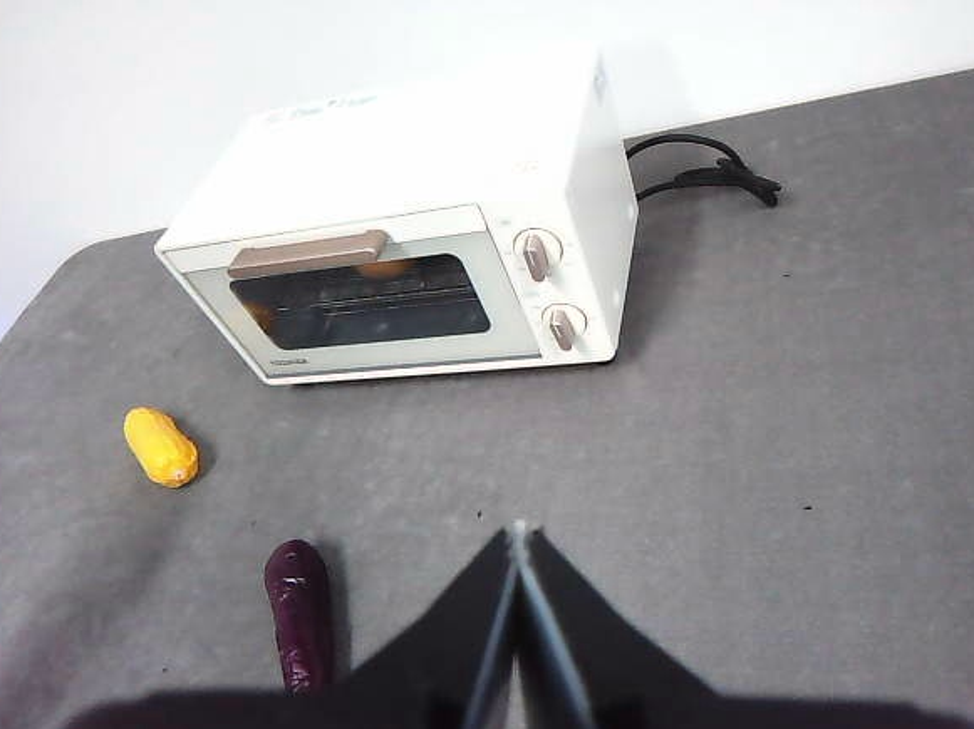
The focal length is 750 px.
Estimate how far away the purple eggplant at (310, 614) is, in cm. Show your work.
Real size ~ 4.1 cm
Edge pixels: (274, 619), (331, 612)
Size in pixels = sqrt((331 - 274)**2 + (619 - 612)**2) = 57 px
Depth = focal length * real size / size in pixels = 750 * 4.1 / 57 = 53.9 cm
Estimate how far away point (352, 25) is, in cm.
82.0
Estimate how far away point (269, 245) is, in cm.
59.5
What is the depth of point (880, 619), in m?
0.466
